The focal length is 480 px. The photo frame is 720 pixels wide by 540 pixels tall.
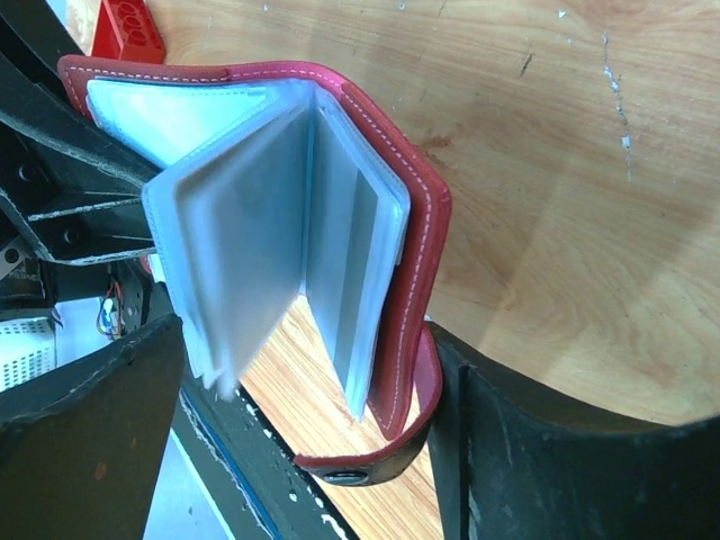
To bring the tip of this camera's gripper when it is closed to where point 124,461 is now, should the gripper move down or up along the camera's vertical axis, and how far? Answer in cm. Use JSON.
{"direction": "down", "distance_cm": 2.4}

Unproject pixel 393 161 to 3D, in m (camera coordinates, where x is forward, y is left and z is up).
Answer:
(0.115, -0.008, 0.026)

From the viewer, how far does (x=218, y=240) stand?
0.402ft

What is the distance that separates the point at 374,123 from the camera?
0.403ft

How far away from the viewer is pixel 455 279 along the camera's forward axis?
7.78 inches

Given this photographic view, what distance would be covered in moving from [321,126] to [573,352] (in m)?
0.111

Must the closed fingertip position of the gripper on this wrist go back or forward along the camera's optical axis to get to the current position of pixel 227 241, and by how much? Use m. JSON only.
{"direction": "back", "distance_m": 0.022}

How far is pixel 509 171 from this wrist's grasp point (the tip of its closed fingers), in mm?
92

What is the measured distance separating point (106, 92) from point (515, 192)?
141mm

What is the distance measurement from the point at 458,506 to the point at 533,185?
0.359 feet

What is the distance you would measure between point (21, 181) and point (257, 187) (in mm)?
101

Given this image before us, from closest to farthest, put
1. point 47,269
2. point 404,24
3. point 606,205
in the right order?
point 606,205 → point 404,24 → point 47,269

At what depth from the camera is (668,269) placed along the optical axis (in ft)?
0.475

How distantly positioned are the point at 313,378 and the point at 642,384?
0.553 feet

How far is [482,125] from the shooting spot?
0.181 meters

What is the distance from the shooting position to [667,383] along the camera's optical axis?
14.8 cm

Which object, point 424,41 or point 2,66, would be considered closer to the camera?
point 2,66

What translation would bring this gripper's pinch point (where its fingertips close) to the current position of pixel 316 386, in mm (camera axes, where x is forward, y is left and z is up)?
(126, 6, -49)

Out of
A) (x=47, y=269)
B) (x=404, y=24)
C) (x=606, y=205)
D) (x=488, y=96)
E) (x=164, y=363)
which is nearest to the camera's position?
(x=164, y=363)

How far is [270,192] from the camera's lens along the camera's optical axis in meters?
0.136

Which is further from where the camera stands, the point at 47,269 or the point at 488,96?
the point at 47,269

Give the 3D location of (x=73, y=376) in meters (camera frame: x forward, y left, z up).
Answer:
(0.090, 0.056, -0.021)

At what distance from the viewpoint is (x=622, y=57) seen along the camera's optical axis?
146mm

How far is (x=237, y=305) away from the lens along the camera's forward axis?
5.48 inches

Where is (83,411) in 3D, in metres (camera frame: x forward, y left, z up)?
(0.081, 0.049, -0.025)

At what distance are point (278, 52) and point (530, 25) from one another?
0.147 m

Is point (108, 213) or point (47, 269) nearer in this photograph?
point (108, 213)
